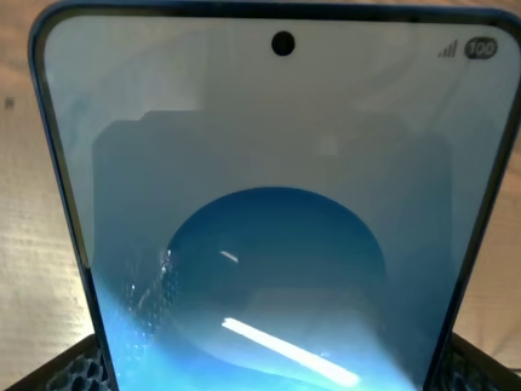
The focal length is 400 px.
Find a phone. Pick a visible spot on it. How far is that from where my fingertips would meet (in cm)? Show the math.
Where the fingertips would meet: at (259, 357), depth ≈ 9.5 cm
Phone: at (280, 134), depth ≈ 6.7 cm
Forward = object depth − fingertip depth = 6.7 − 9.5 = -2.8 cm
Right of the fingertips ≈ 0.4 cm
Down from the fingertips ≈ -4.8 cm
Distance = √(forward² + right² + down²) = √((-2.8)² + 0.4² + (-4.8)²) = 5.6 cm
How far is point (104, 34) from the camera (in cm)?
6.2
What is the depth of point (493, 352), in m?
0.362
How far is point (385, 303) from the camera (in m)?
0.081
